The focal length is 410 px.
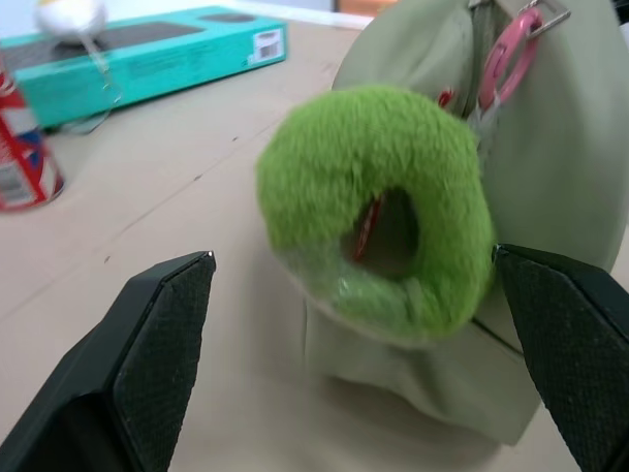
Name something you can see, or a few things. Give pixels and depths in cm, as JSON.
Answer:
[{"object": "pink clip", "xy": [505, 64], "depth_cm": 10.8}, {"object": "green plush keychain", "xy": [350, 158], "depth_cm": 8.9}]

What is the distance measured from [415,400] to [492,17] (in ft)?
0.43

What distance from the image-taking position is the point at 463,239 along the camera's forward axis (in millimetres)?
93

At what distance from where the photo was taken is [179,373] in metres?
0.08

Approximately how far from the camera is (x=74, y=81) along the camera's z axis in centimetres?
36.7

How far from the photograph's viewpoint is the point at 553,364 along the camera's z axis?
75 mm

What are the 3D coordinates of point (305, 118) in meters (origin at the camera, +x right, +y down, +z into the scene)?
(-0.002, -0.027, 0.092)

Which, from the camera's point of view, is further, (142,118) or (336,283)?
(142,118)

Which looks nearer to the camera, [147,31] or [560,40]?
[560,40]

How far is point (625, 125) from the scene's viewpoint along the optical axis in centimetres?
9.3

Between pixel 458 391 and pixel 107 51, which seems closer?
pixel 458 391

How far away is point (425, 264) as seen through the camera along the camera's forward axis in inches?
3.95

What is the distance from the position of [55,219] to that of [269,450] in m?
0.23

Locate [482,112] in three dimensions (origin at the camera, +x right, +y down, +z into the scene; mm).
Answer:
(48, -36, 116)

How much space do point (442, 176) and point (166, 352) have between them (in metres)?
0.07

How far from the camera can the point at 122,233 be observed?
0.27 metres

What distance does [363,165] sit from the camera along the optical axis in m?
0.09

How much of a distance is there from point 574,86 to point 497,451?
129 millimetres
